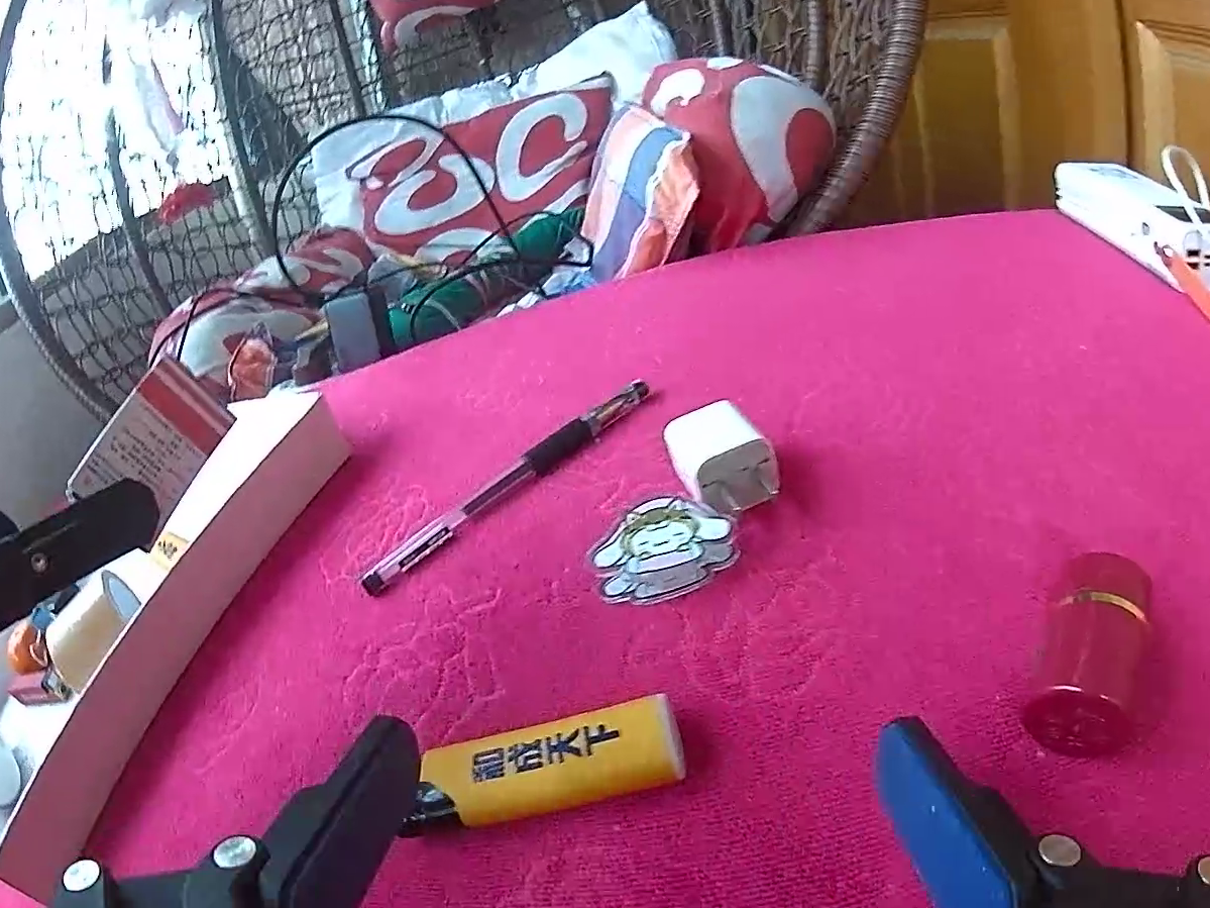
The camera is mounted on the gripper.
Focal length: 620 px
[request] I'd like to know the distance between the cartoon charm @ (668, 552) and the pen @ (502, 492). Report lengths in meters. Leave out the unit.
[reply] 0.092
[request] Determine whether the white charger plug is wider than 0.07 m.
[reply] no
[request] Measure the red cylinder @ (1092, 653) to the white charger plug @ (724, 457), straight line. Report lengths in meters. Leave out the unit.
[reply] 0.118
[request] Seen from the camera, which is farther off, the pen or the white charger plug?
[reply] pen
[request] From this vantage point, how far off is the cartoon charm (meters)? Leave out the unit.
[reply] 0.178
